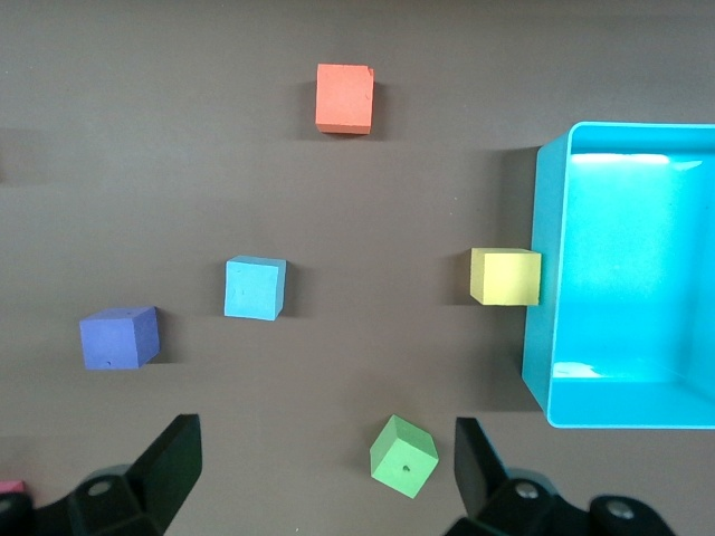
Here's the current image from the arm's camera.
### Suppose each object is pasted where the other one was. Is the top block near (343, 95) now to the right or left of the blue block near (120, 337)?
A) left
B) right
A

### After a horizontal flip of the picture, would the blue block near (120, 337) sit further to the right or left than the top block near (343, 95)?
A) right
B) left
A

